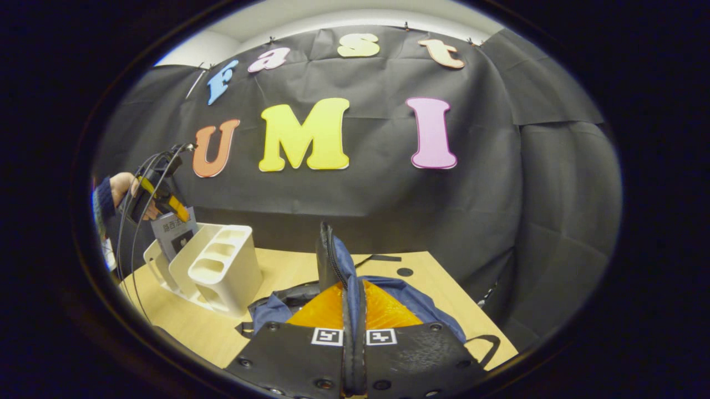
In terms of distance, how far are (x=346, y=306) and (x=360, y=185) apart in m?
0.53

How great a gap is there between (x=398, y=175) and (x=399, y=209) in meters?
0.13

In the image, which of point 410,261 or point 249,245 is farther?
point 410,261

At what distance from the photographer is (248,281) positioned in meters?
0.38

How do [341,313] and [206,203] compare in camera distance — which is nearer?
[341,313]

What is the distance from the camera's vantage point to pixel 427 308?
31.6 cm

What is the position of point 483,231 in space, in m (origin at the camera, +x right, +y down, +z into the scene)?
(0.527, 0.067, 0.586)

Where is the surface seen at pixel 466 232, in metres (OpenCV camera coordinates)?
(0.444, 0.070, 0.607)

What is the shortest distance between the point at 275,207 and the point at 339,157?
31.9 centimetres

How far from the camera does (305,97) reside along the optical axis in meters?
0.54

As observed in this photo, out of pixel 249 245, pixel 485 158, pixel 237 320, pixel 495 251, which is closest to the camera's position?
pixel 237 320

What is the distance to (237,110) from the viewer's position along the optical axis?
0.57 m

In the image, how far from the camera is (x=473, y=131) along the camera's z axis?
0.48 metres

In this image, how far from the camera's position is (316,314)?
0.09m

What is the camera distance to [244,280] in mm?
356

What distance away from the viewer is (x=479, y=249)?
0.61 meters

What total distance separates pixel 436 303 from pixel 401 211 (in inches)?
14.27

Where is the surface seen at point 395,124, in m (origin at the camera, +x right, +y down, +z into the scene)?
(0.148, -0.350, 0.528)

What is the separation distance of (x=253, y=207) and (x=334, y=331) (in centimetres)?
72.1

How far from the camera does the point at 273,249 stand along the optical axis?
72.7 centimetres

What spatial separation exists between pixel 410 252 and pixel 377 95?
69.6 cm

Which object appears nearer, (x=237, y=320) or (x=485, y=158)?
(x=237, y=320)

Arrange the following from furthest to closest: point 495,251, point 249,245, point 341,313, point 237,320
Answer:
point 495,251
point 249,245
point 237,320
point 341,313
